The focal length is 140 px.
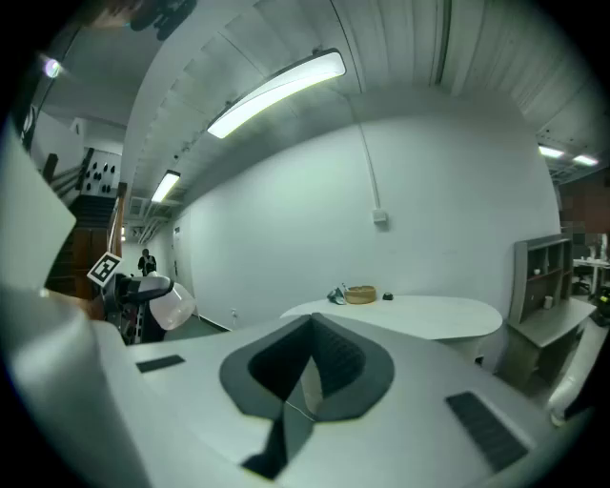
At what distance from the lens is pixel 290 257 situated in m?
1.28

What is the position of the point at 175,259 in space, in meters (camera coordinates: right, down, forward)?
(-2.998, 0.390, 2.590)

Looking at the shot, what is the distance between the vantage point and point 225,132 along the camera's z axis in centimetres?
102.6

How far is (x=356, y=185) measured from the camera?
40.58 inches

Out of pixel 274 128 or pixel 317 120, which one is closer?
pixel 317 120

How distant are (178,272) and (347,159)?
12.227 ft

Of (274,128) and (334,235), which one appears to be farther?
(274,128)

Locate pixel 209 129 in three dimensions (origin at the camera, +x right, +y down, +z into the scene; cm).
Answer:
(-87.5, -101.2, 93.1)

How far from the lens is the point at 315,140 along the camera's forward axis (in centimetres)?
118.1

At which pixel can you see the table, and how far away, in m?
(411, 315), 0.604 m

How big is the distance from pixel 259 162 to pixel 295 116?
2.152 ft

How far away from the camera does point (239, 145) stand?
5.427 ft

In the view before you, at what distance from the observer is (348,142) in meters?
1.05

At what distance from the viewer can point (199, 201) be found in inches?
81.77

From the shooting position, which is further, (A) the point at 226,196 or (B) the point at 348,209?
(A) the point at 226,196

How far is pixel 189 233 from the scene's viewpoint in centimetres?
222.8

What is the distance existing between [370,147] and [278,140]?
0.97 metres

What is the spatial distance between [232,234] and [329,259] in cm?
123.6
